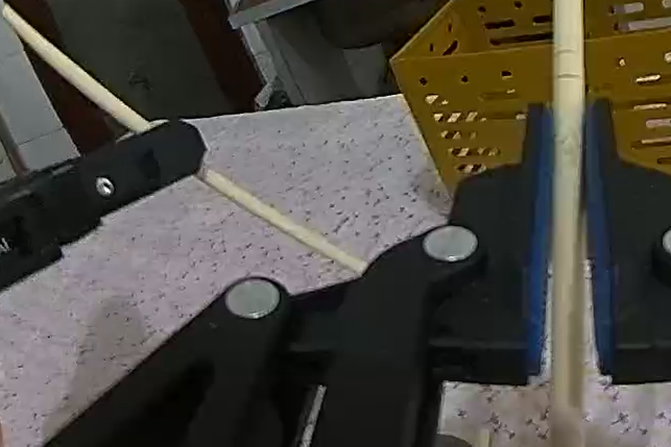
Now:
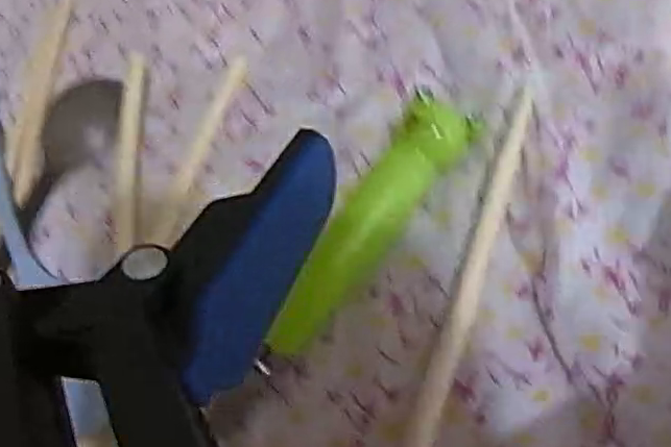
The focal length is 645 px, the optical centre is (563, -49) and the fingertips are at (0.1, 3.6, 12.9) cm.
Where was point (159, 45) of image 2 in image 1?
[497, 415]
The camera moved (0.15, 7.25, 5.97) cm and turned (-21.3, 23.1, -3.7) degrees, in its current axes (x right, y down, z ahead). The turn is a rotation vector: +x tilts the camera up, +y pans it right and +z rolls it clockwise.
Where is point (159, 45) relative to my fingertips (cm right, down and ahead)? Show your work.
Match in image 1: (497, 415)
Lens distortion: too large to triangulate
Depth ≈ 18.7 cm
Right of the camera ≈ -13.8 cm
Down from the camera ≈ 3.2 cm
From the fingertips = (right, down, depth) - fingertips = (-13.8, 3.2, 18.7) - (0.1, 3.6, 12.9) = (-13.9, -0.4, 5.8) cm
Would the fingertips close on that exact spot? no
